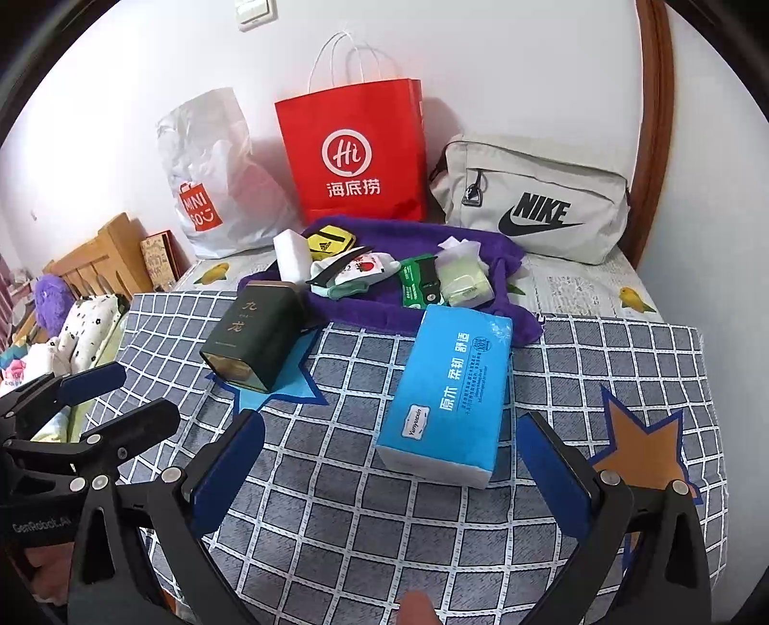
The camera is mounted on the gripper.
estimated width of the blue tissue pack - 3.3 inches
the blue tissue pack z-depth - 8.7 inches
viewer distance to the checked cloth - 8.0 inches
